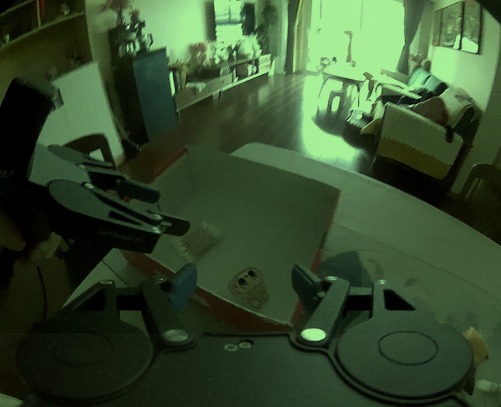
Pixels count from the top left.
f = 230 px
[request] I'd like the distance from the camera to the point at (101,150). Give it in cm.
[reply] I'd say 73 cm.
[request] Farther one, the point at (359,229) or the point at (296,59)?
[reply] The point at (296,59) is farther.
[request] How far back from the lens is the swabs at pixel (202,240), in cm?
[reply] I'd say 38 cm.
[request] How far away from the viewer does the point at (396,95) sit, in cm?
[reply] The point at (396,95) sits about 176 cm away.
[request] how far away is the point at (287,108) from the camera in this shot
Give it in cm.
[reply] Estimated at 267 cm.
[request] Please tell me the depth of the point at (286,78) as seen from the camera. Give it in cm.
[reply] The depth is 372 cm.
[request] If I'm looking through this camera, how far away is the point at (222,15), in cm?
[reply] Roughly 239 cm from the viewpoint.
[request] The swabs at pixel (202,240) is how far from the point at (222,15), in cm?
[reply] Just about 353 cm.
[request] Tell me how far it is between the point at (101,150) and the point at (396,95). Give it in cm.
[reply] Close to 248 cm.
